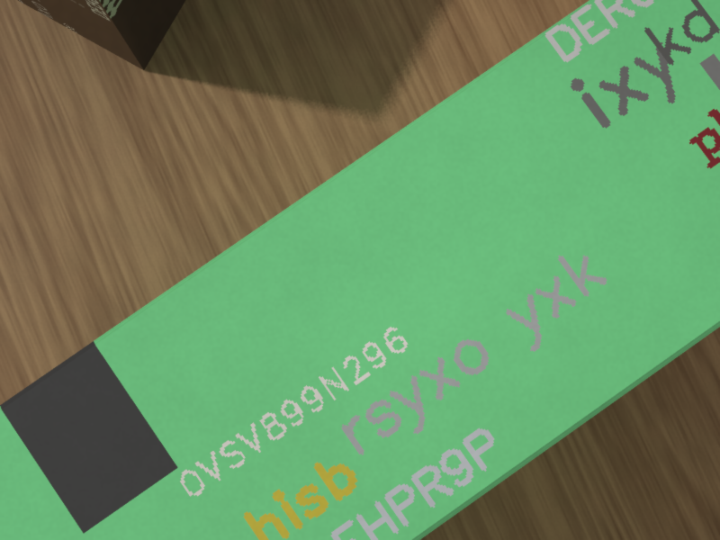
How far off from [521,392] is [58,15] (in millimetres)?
335

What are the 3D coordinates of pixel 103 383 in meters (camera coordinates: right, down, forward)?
(-0.039, 0.017, 0.200)

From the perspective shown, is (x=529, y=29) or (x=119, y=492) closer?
(x=119, y=492)

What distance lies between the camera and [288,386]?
0.655 feet

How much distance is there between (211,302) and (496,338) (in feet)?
0.144

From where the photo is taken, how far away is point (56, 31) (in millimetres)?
500

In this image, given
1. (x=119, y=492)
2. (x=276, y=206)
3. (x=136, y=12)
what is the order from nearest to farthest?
(x=119, y=492) < (x=136, y=12) < (x=276, y=206)

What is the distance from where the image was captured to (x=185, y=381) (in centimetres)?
20.0

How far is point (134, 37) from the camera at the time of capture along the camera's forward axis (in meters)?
0.466

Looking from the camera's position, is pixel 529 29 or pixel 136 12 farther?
pixel 529 29

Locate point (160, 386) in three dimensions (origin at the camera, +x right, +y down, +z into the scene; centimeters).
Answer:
(-3.0, 1.8, 20.0)

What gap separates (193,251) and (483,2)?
145 mm

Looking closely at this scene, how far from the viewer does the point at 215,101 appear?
19.55 inches

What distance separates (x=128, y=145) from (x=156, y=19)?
49 millimetres

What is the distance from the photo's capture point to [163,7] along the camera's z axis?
47.9 centimetres

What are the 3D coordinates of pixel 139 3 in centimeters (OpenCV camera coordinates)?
(-7.6, -9.2, 45.1)

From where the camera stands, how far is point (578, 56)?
0.673ft

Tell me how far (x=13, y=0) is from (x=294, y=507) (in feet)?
1.167

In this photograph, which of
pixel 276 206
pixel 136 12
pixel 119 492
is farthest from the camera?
pixel 276 206

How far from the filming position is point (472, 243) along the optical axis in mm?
202

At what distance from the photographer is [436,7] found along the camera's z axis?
500 millimetres

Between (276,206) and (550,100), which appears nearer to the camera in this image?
(550,100)

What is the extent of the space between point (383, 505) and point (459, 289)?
0.114ft
